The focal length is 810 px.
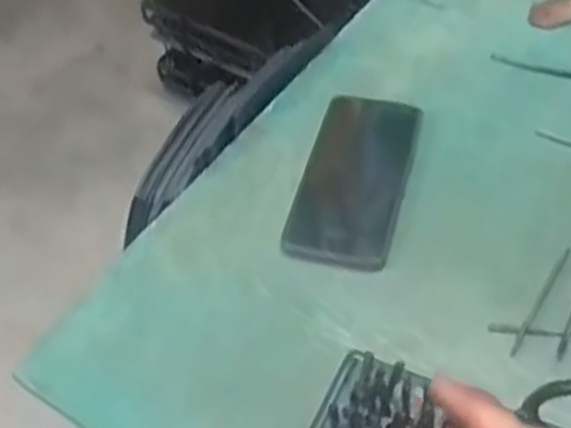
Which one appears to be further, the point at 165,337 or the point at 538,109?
the point at 538,109

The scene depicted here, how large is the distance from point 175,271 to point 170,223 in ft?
0.158

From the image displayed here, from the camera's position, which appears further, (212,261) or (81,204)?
(81,204)

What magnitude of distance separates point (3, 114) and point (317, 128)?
1.039 meters

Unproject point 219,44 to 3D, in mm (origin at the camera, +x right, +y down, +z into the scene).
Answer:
(-125, -321, 1548)

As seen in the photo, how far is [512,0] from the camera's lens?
0.752m

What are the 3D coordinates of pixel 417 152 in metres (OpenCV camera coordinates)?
(0.102, -0.048, 0.630)

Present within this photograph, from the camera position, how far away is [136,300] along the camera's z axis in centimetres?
55.1

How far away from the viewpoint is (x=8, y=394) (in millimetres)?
1162

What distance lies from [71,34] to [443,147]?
4.062 ft

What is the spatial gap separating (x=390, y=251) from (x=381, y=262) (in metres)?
0.011

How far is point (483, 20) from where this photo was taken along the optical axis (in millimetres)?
738

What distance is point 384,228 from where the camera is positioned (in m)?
0.588

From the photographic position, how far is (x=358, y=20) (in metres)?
0.749

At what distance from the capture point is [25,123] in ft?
5.035

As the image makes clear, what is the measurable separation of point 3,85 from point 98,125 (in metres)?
0.186

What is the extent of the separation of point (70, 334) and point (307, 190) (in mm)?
201

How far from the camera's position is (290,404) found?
497 mm

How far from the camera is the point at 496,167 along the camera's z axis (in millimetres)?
617

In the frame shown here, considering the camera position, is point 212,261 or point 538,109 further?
point 538,109

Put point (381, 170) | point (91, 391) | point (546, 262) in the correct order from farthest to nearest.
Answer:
point (381, 170)
point (546, 262)
point (91, 391)

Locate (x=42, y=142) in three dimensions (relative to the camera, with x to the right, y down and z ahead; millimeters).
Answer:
(-458, -135, 1541)

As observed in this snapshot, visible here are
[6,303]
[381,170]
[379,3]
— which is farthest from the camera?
[6,303]
